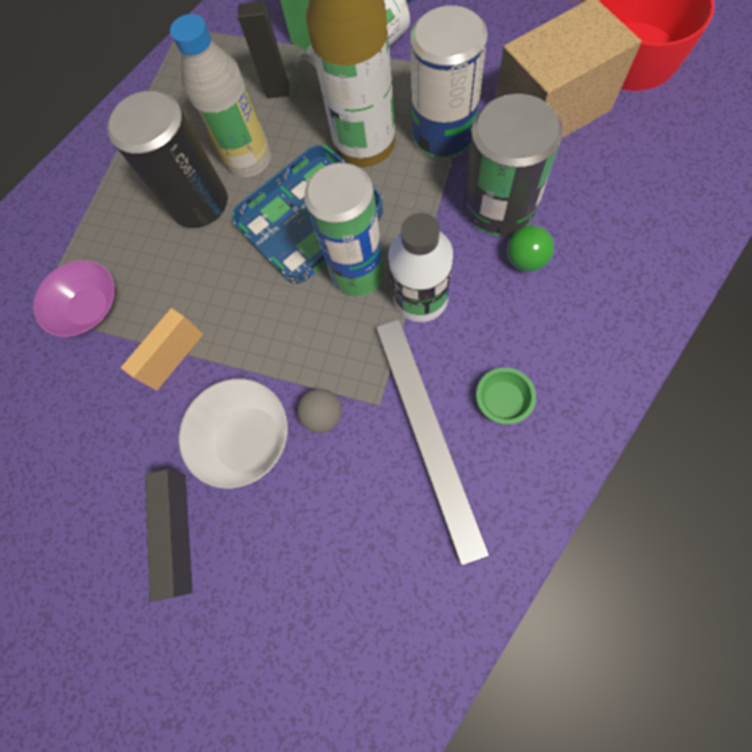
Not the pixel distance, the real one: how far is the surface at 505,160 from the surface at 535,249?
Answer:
About 8.7 cm
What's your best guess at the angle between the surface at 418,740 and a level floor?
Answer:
About 0°
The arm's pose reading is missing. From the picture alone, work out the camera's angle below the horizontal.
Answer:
About 72°
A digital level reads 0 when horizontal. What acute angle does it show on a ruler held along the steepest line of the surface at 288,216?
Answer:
About 0°
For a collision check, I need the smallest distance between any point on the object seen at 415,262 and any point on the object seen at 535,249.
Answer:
About 6.3 cm
